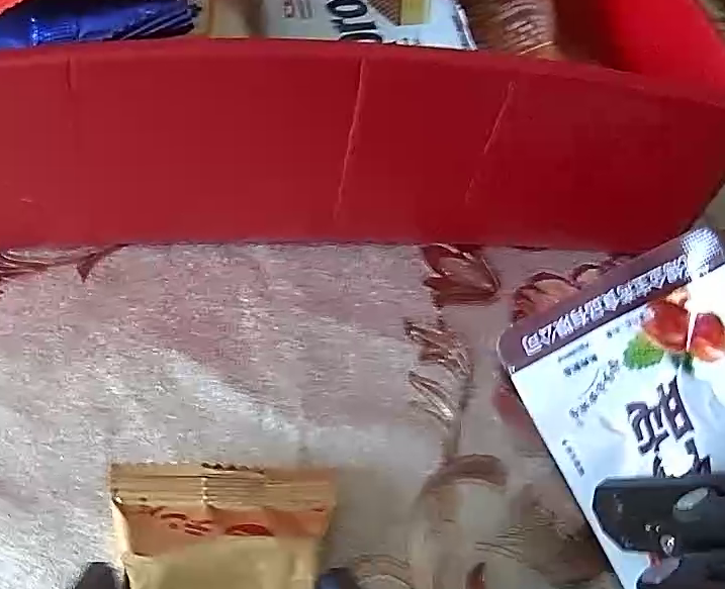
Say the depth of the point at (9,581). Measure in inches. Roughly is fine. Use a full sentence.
The distance between the lens and the point at (9,581) is 6 inches.

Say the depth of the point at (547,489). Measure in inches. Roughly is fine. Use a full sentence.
The distance between the lens and the point at (547,489) is 7 inches.

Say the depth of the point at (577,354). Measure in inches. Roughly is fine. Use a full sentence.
The distance between the lens and the point at (577,354) is 7 inches.

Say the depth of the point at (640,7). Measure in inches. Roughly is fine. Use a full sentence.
The distance between the lens and the point at (640,7) is 9 inches.

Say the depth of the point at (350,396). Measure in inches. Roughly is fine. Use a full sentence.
The distance between the lens and the point at (350,396) is 7 inches.

